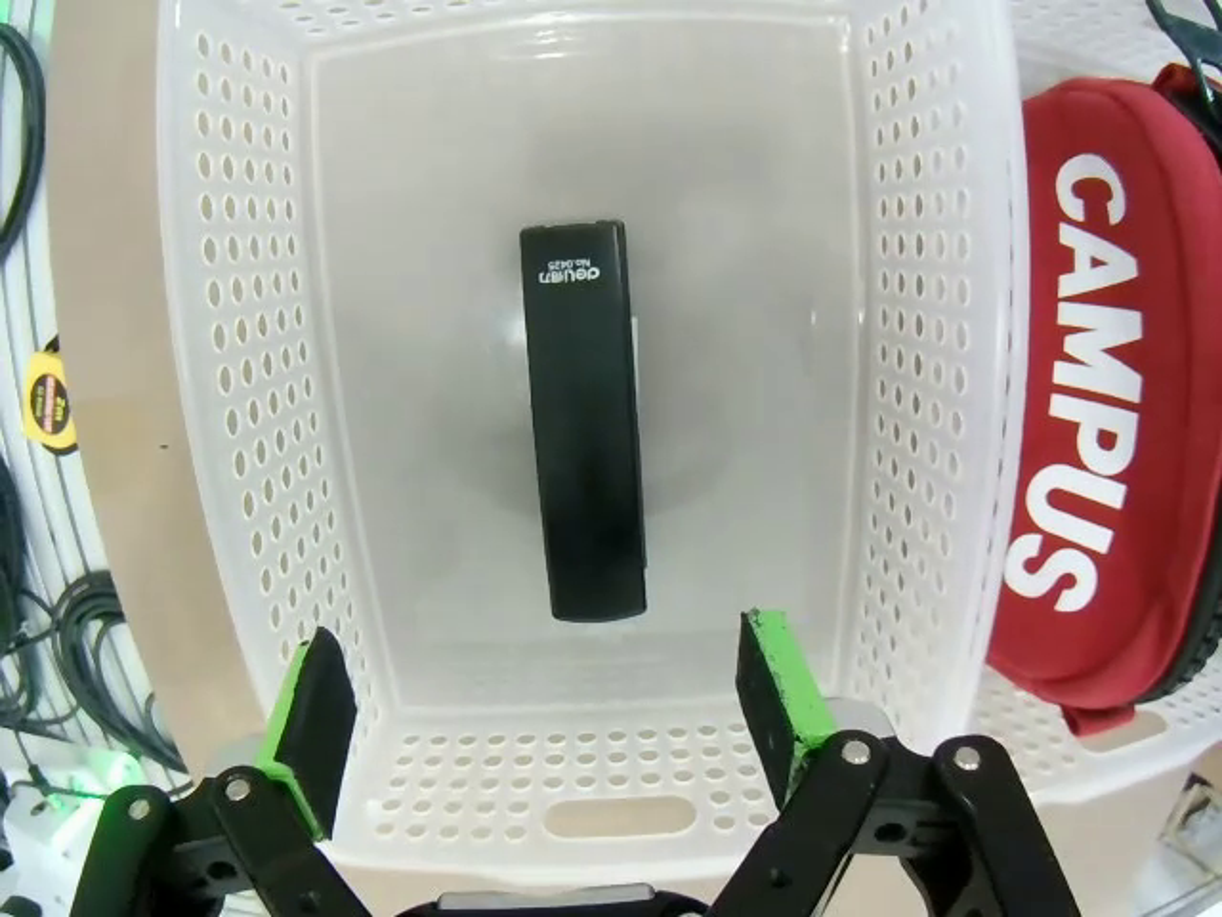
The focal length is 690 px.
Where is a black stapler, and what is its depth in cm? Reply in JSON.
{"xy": [583, 413], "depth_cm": 18.8}
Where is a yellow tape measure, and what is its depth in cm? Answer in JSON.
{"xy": [48, 396], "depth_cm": 32.7}
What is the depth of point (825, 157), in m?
0.204
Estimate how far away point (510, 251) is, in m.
0.213
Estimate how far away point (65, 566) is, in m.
0.407
